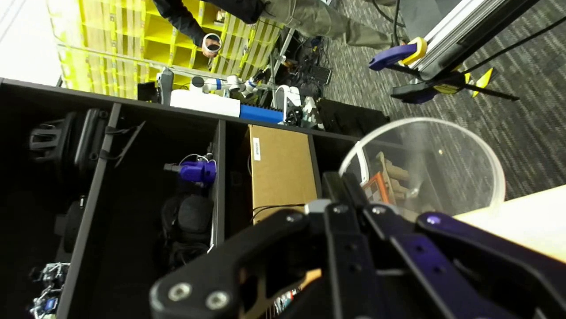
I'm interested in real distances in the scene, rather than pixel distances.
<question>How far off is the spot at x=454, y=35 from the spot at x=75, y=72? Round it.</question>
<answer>Approximately 547cm.</answer>
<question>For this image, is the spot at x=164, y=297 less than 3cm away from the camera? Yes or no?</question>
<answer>No.</answer>
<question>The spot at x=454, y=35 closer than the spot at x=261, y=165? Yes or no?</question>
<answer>Yes.</answer>
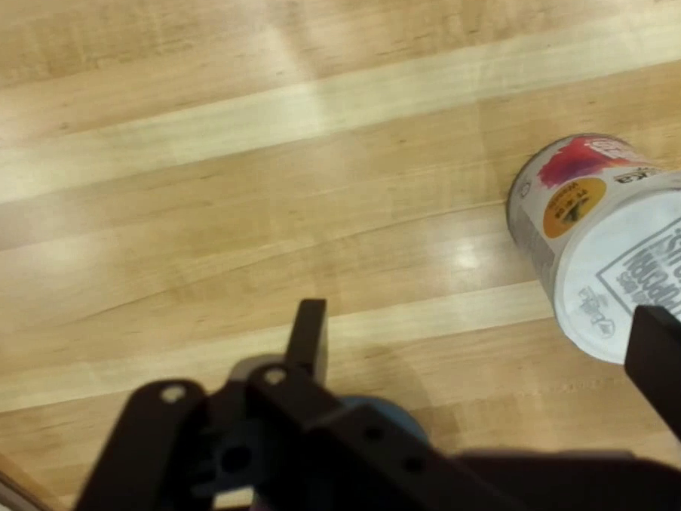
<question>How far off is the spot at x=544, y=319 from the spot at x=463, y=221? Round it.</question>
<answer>Approximately 8cm.</answer>
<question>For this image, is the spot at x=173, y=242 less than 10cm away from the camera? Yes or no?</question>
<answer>No.</answer>
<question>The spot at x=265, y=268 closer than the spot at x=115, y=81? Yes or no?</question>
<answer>No.</answer>
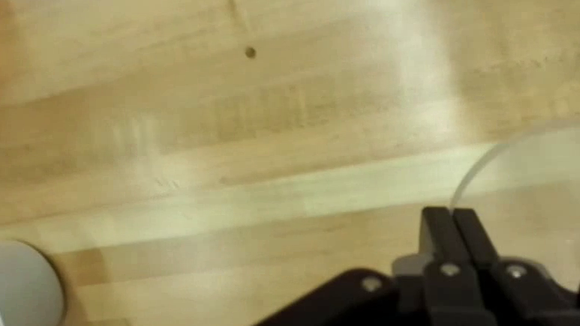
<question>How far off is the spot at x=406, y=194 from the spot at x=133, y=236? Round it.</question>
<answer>Approximately 19cm.</answer>
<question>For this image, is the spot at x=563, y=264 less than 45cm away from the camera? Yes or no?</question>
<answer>Yes.</answer>
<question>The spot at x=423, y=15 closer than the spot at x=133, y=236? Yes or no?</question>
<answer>Yes.</answer>
